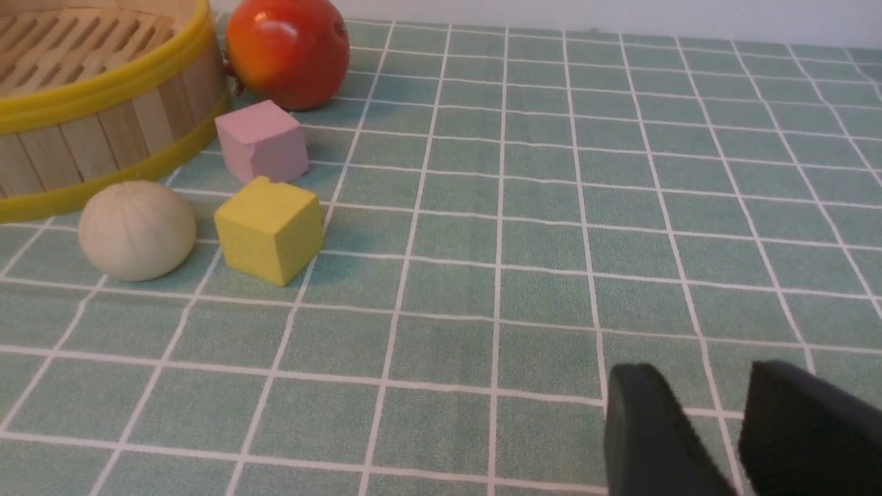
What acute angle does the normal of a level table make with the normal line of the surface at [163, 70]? 88 degrees
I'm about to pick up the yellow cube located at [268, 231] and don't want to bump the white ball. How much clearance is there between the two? 1.5 centimetres
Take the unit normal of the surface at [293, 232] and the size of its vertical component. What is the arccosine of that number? 88 degrees
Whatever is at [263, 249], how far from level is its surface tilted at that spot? 90 degrees
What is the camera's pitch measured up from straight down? 47 degrees
